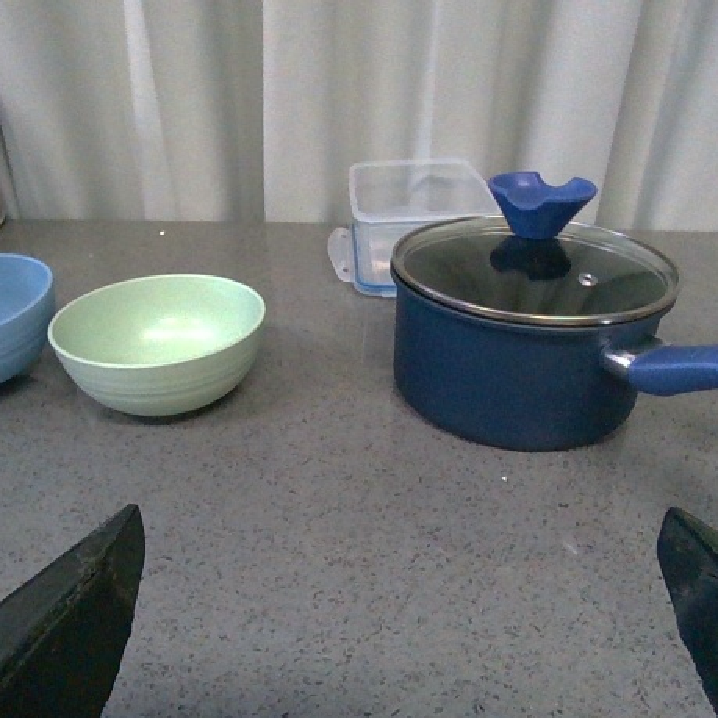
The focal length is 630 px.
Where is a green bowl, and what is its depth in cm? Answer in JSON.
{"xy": [152, 344], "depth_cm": 44.8}
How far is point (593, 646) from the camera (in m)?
0.251
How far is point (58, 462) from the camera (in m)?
0.355
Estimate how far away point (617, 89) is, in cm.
64.7
